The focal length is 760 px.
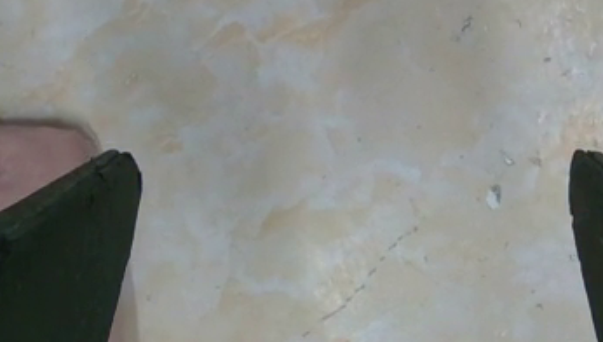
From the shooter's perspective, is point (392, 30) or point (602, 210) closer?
point (602, 210)

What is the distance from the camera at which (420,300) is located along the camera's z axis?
290mm

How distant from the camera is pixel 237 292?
0.288 metres

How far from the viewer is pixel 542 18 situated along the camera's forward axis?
0.271 m

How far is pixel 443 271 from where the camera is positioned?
0.288 m

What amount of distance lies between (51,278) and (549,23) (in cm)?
21.5

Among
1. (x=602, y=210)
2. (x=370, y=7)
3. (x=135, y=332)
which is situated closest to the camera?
(x=602, y=210)

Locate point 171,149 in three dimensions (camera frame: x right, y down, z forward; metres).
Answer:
(-0.047, -0.009, 0.278)

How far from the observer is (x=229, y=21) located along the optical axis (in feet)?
0.885

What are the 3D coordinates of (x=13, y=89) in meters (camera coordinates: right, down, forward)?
(-0.102, -0.029, 0.273)

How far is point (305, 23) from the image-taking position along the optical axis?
0.270m

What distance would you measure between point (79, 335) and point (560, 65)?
0.209 meters

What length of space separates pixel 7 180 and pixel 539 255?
0.634 ft

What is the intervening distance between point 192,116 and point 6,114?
66mm

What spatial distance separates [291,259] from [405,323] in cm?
5.0

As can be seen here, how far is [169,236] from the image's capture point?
0.932ft

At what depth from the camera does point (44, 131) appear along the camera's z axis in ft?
0.871

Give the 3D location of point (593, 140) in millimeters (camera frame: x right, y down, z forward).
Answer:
(111, -11, 280)

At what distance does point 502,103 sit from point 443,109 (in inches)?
0.89

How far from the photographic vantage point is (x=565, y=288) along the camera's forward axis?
290mm

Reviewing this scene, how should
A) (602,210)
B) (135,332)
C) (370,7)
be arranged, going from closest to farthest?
(602,210)
(370,7)
(135,332)

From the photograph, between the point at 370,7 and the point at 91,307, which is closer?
the point at 91,307
